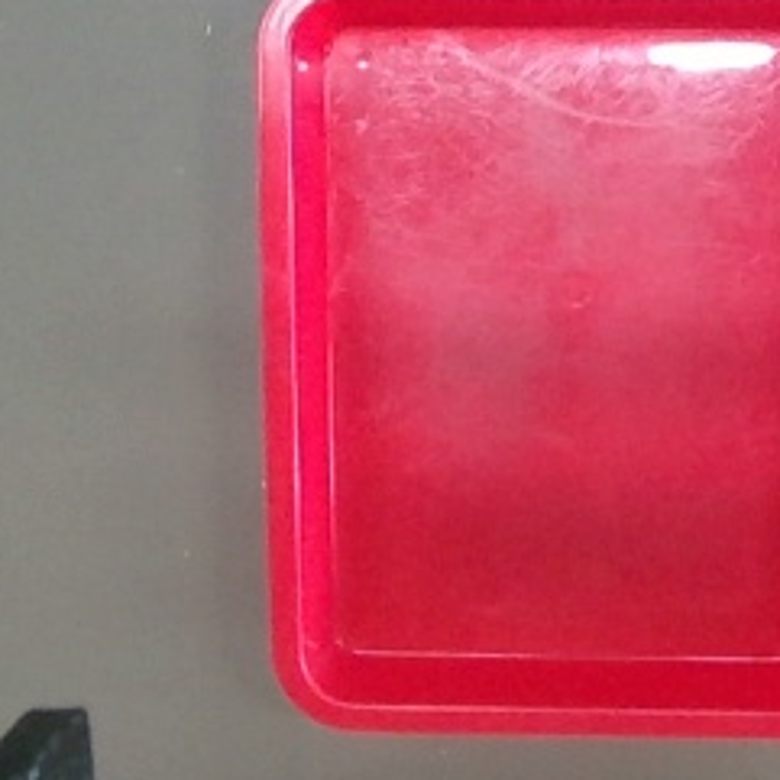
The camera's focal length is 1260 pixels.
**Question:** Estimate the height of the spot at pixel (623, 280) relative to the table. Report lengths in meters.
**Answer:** 0.000

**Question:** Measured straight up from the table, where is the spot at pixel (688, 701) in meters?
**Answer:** 0.019

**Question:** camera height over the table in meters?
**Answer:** 0.552

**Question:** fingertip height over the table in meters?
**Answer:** 0.397

